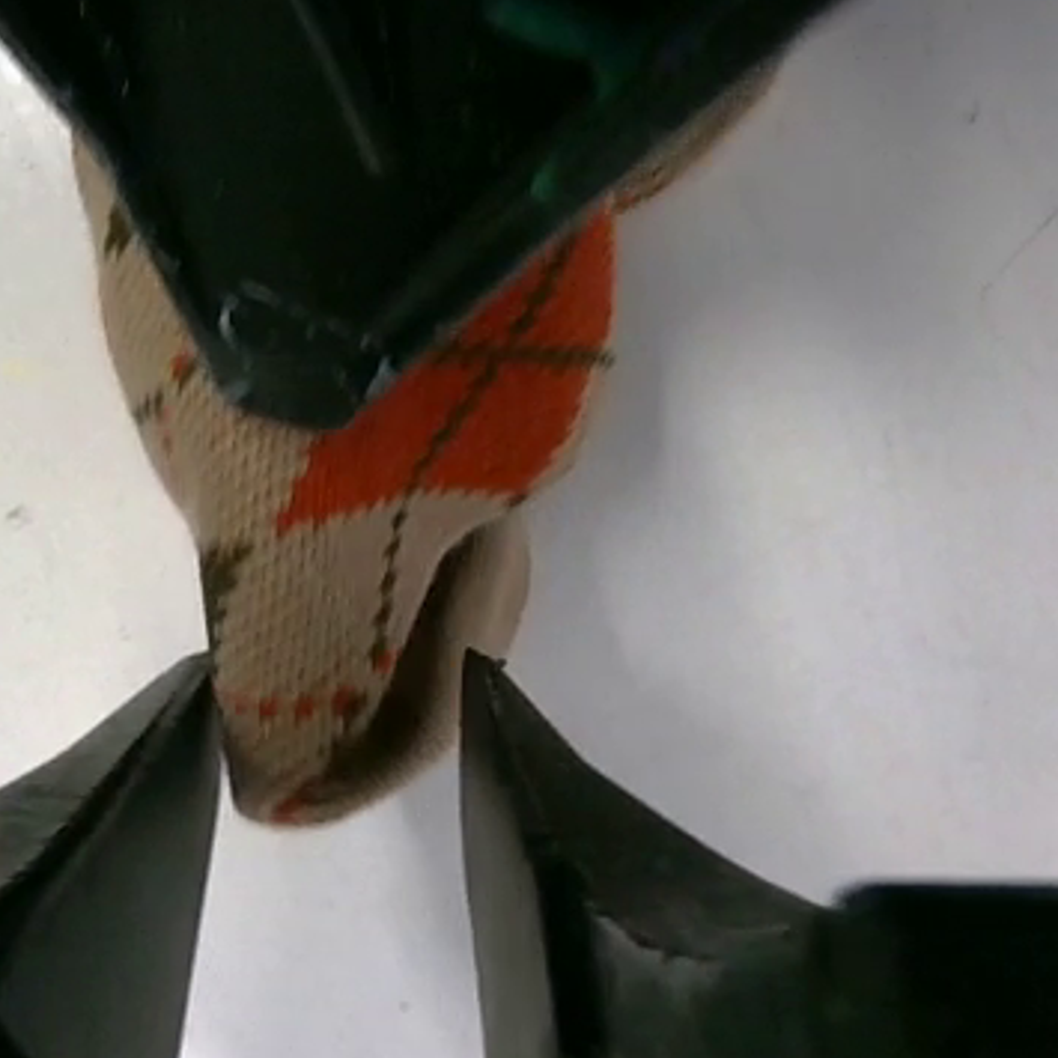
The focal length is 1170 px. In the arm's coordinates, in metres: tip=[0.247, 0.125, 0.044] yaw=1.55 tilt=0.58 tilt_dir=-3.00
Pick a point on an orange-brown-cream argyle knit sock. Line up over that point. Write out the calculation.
Orange-brown-cream argyle knit sock: at (359, 546)
Going straight down, the gripper lands at: (337, 687)
Offset right in the picture ≈ 0.006 m
Offset up in the picture ≈ 0.026 m
Picture right, in the arm's axes = (cos(yaw), sin(yaw)) = (cos(1.55), sin(1.55)) = (0.021, 1.000)
Picture up, in the arm's axes = (-sin(yaw), cos(yaw)) = (-1.000, 0.021)
Move = offset right × picture right + offset up × picture up = 0.006 × (0.021, 1.000) + 0.026 × (-1.000, 0.021) = (-0.026, 0.007) m
New position = tip + move = (0.247, 0.125) + (-0.026, 0.007) = (0.221, 0.132) m
Distance to move = √((-0.026)² + 0.007²) = 0.027 m
Lined up to begin with (within 0.02 m)? 0.027 ≥ 0.02, so no
